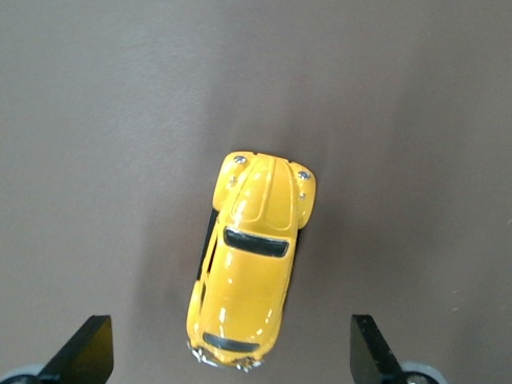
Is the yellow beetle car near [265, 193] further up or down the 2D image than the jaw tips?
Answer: The yellow beetle car near [265, 193] is further up in the 2D image.
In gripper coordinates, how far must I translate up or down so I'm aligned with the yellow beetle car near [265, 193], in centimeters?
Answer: Move the gripper 5.0 centimeters up.
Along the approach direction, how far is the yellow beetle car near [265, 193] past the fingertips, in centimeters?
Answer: Estimated 2.6 centimeters.
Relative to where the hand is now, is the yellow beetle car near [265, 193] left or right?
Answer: Should be right.
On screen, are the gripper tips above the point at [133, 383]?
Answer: Yes.
